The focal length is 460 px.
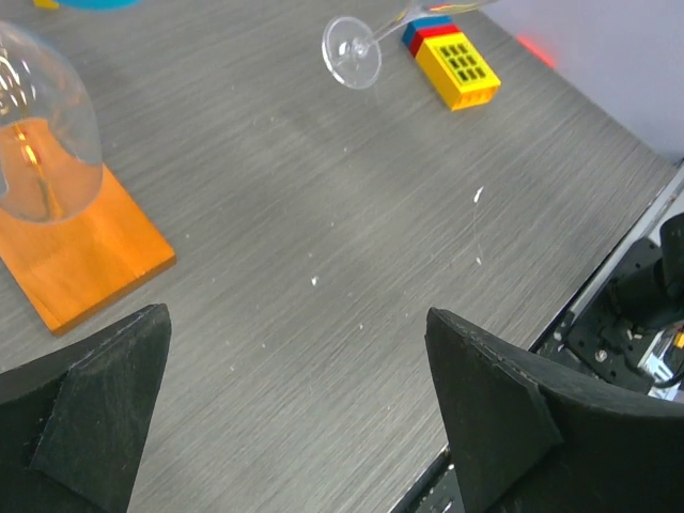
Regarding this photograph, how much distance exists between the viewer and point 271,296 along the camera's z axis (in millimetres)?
435

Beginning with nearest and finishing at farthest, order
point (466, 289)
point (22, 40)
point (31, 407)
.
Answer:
point (31, 407), point (22, 40), point (466, 289)

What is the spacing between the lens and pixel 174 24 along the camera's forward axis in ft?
1.840

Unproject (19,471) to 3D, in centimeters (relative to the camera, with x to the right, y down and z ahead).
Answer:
(-5.0, 3.4, 6.7)

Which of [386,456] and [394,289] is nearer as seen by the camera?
[386,456]

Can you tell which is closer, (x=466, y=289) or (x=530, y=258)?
(x=466, y=289)

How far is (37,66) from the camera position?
185mm

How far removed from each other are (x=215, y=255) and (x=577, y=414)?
1.314 ft

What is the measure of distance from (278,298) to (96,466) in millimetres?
343

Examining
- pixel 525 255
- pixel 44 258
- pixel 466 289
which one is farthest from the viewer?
pixel 525 255

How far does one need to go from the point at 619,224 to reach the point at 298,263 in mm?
409

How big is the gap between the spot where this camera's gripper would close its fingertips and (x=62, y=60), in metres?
0.166

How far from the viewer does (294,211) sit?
0.483 meters

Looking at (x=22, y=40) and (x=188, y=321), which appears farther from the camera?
(x=188, y=321)

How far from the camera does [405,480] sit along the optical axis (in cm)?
39.4

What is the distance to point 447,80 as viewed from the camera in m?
0.599

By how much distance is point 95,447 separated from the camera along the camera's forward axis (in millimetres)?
92

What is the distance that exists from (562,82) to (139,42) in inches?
23.04

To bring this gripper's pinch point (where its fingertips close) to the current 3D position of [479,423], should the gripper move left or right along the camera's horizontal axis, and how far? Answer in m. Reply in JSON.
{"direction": "right", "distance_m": 0.046}

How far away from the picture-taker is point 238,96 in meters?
0.533

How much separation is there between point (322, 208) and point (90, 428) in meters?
0.413

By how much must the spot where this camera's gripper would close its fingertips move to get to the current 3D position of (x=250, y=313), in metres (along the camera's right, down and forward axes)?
(-0.070, 0.034, 0.274)

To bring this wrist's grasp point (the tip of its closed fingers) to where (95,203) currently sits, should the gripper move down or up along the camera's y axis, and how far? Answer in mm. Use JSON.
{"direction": "up", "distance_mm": 68}

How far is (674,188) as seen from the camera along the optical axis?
0.643 metres

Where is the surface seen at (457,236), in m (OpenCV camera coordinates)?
(0.127, -0.022, 0.521)

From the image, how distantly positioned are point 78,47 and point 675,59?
0.750 m

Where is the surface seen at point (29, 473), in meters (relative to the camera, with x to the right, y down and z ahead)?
(-0.050, 0.035, 0.070)
